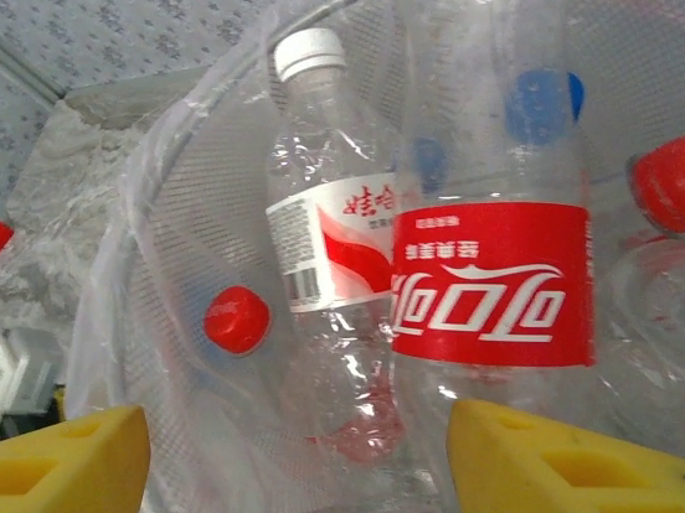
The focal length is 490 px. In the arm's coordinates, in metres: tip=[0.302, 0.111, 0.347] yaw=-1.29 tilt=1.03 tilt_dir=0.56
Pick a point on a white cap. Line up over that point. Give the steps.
White cap: at (314, 47)
Going straight down, the gripper lands at: (382, 457)
Offset right in the picture ≈ -0.008 m
Offset up in the picture ≈ 0.164 m
Picture right, in the arm's axes = (cos(yaw), sin(yaw)) = (cos(-1.29), sin(-1.29)) = (0.277, -0.961)
Picture up, in the arm's axes = (-sin(yaw), cos(yaw)) = (0.961, 0.277)
Move = offset right × picture right + offset up × picture up = -0.008 × (0.277, -0.961) + 0.164 × (0.961, 0.277) = (0.155, 0.053) m
Target = tip + move = (0.302, 0.111) + (0.155, 0.053) = (0.457, 0.164) m
Distance to move = √(0.155² + 0.053²) = 0.164 m
Lined up already (within 0.02 m)? 0.164 ≥ 0.02, so no
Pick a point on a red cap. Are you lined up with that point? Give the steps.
Red cap: at (237, 314)
Going straight down, the gripper lands at: (382, 457)
Offset right in the picture ≈ -0.068 m
Offset up in the picture ≈ 0.067 m
Picture right, in the arm's axes = (cos(yaw), sin(yaw)) = (cos(-1.29), sin(-1.29)) = (0.277, -0.961)
Picture up, in the arm's axes = (-sin(yaw), cos(yaw)) = (0.961, 0.277)
Move = offset right × picture right + offset up × picture up = -0.068 × (0.277, -0.961) + 0.067 × (0.961, 0.277) = (0.046, 0.084) m
Target = tip + move = (0.302, 0.111) + (0.046, 0.084) = (0.348, 0.195) m
Distance to move = √(0.046² + 0.084²) = 0.096 m
Lined up (within 0.02 m)? 0.096 ≥ 0.02, so no
